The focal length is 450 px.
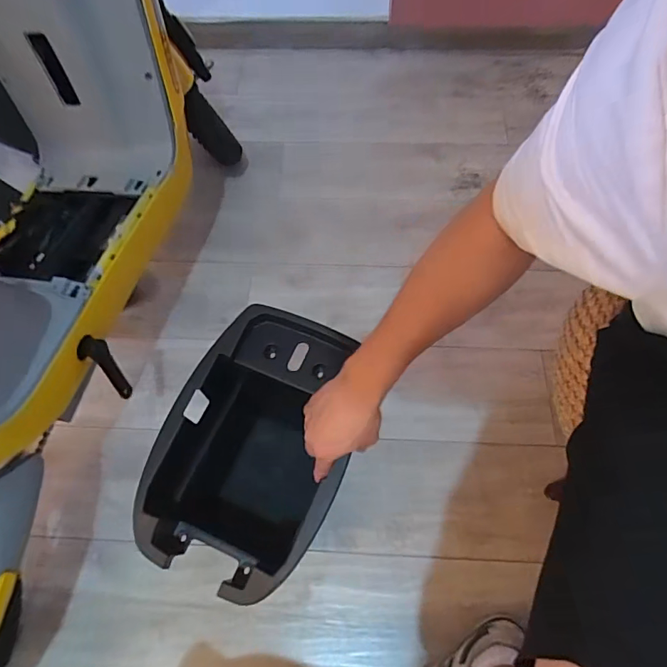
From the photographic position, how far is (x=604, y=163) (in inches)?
9.53

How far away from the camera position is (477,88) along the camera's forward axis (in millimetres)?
1345

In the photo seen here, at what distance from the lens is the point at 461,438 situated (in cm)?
86.3

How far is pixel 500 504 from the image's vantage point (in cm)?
80.6

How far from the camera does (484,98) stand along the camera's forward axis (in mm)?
1306

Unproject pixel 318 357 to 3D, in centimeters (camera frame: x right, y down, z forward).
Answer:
(-1.9, 3.1, 58.8)

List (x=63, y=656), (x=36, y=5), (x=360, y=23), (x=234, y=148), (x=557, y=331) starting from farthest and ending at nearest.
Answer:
(x=360, y=23) > (x=234, y=148) > (x=557, y=331) > (x=63, y=656) > (x=36, y=5)

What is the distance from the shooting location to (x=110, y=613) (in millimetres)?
748

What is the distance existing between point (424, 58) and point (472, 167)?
20.39 inches

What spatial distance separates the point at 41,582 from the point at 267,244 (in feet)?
2.573

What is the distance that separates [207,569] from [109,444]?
30.6 centimetres

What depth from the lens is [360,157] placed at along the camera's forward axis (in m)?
1.204

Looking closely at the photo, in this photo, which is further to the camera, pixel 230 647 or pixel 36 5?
pixel 230 647

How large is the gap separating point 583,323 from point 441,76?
106.1 cm

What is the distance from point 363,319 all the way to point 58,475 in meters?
0.672

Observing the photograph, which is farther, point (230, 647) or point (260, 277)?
point (260, 277)

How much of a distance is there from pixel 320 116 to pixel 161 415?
0.945m

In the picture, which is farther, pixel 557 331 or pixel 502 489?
pixel 557 331

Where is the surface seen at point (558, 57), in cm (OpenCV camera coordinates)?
(69.4, -85.3, 138.5)

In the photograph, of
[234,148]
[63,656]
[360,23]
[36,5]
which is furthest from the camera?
[360,23]

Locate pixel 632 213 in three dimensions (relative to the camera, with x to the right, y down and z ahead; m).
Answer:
(0.162, -0.065, 0.243)

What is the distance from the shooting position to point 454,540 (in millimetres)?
784

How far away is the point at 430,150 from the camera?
3.967 ft
